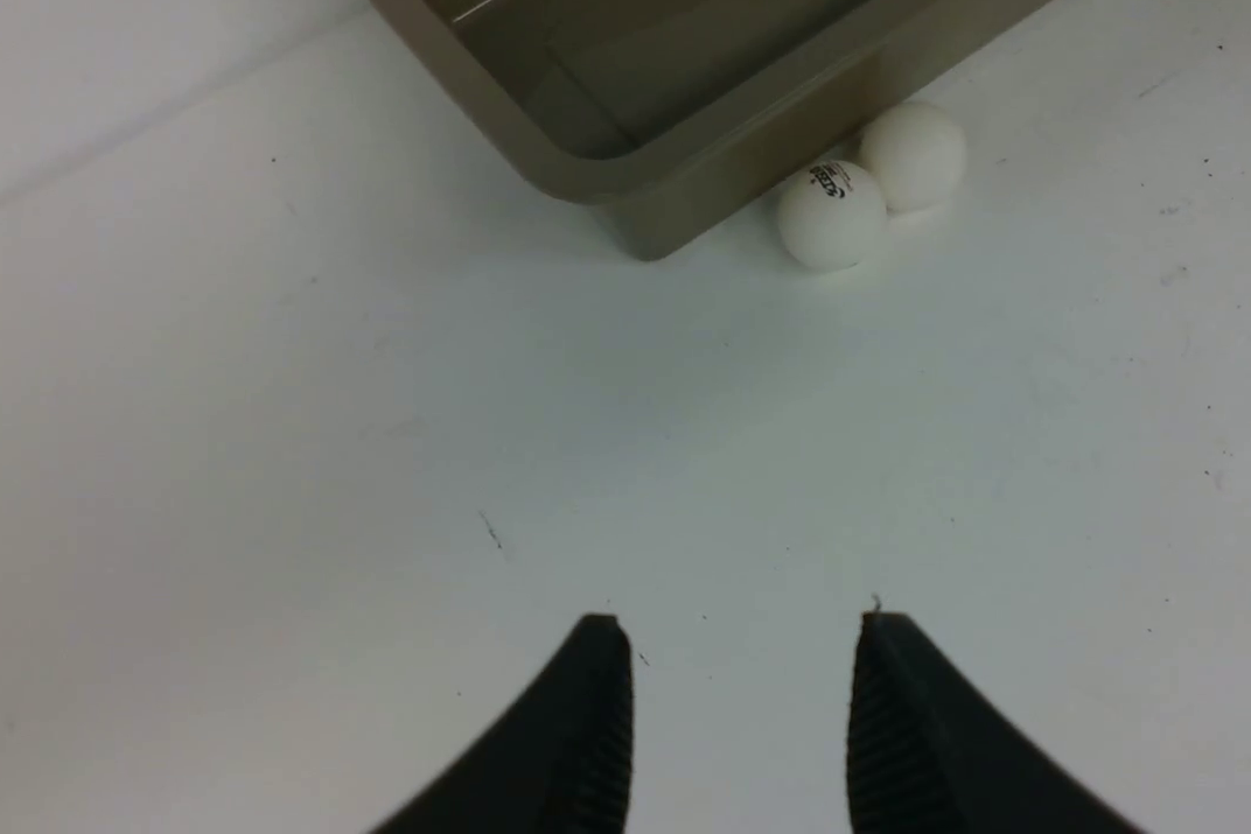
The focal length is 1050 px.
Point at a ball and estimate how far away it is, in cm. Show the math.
Position in the image: (911, 153)
Endpoints: (888, 110), (943, 199)
Size in the image = √((943 − 888)² + (199 − 110)²) = 105 px
True size ≈ 3.9 cm
Depth = focal length × true size ÷ size in the image = 1050 × 3.9 ÷ 105 = 39.0 cm
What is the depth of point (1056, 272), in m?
0.396
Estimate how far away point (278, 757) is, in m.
0.340
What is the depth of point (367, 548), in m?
0.369
